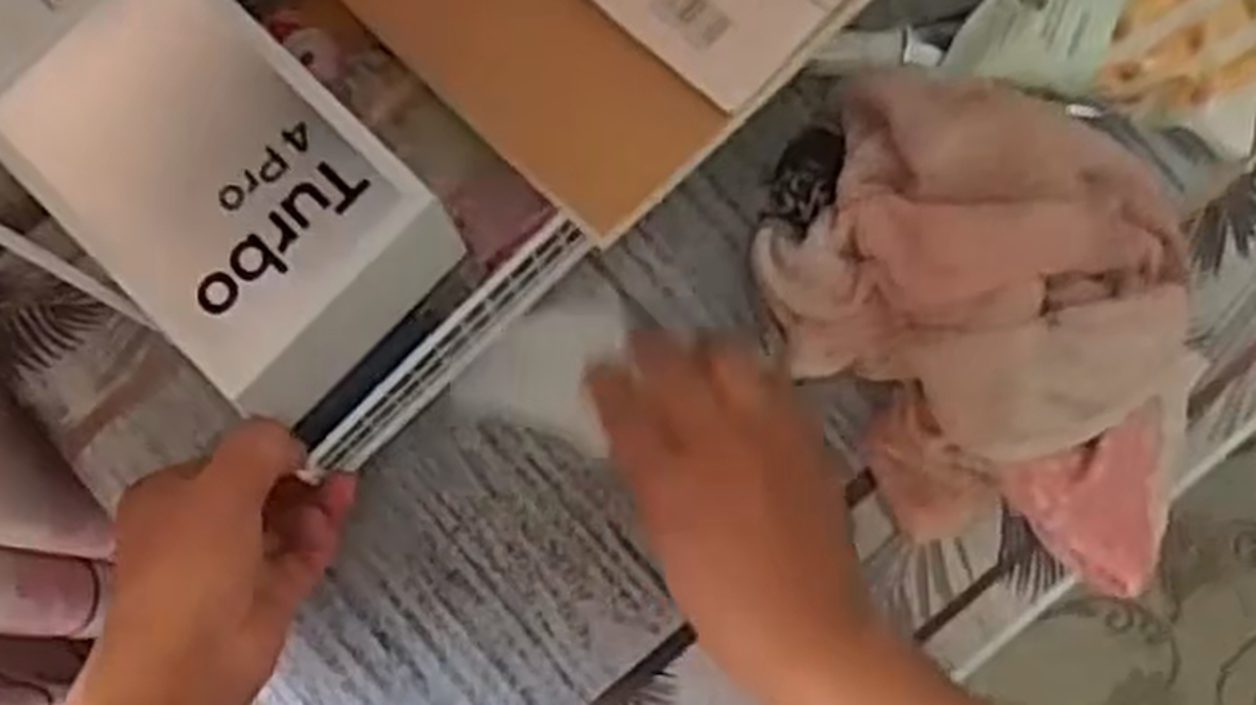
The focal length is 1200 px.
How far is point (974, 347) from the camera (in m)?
0.407
